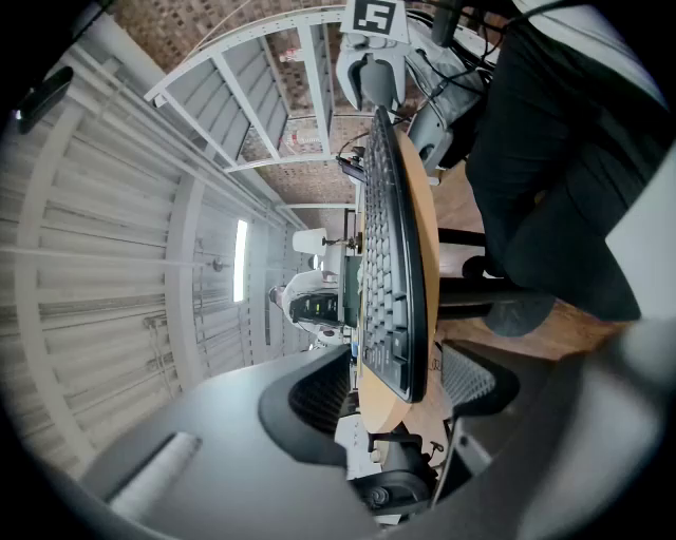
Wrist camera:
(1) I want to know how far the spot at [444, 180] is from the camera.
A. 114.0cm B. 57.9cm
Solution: A
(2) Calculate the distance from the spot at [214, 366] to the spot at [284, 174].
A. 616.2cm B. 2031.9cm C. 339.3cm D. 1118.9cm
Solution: C
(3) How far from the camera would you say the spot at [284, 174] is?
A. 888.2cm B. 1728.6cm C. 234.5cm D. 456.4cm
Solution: C
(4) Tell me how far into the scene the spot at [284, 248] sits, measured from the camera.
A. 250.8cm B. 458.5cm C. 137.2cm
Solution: B
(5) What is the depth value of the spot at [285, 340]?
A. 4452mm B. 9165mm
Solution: A
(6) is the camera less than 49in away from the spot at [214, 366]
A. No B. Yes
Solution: A
